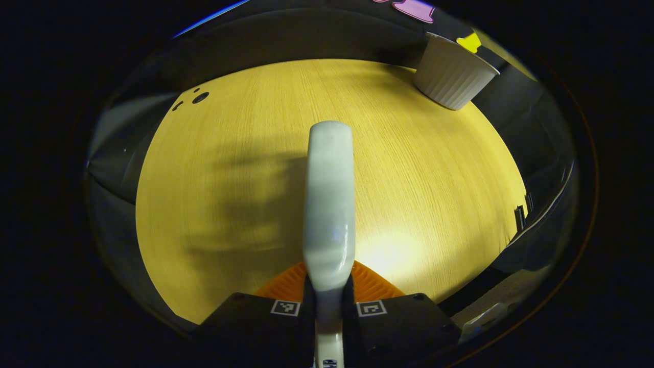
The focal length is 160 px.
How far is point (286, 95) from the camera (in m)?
0.26
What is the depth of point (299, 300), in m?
0.07
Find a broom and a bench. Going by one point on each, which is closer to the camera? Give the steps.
Broom: at (329, 204), depth ≈ 10.4 cm
Bench: at (434, 168), depth ≈ 21.6 cm
Depths: 10.4 < 21.6
Answer: broom
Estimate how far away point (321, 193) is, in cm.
10.7
